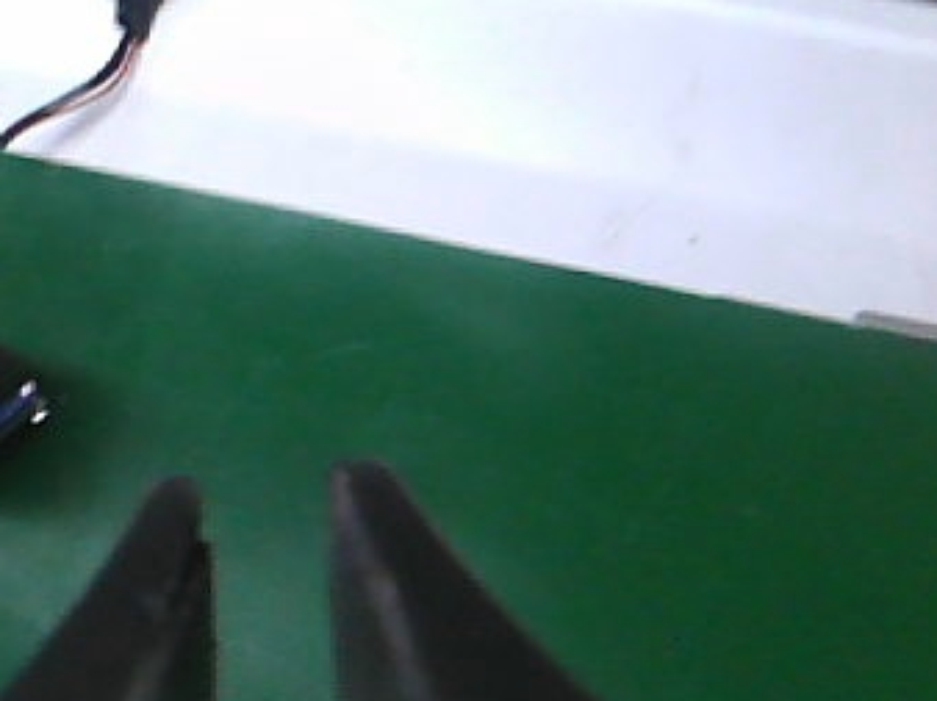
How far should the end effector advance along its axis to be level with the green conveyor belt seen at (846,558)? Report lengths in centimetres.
15.6 centimetres

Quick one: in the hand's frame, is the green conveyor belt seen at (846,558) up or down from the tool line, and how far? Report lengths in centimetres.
10.8 centimetres down

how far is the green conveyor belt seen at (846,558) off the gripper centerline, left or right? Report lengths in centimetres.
12.9 centimetres right

